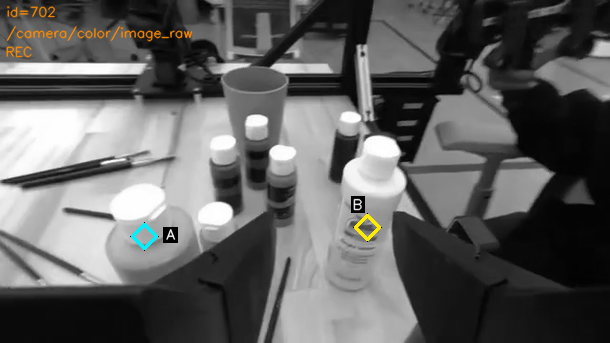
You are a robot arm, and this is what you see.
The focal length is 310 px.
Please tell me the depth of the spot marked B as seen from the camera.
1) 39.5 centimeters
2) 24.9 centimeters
2
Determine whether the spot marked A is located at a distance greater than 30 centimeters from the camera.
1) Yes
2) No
2
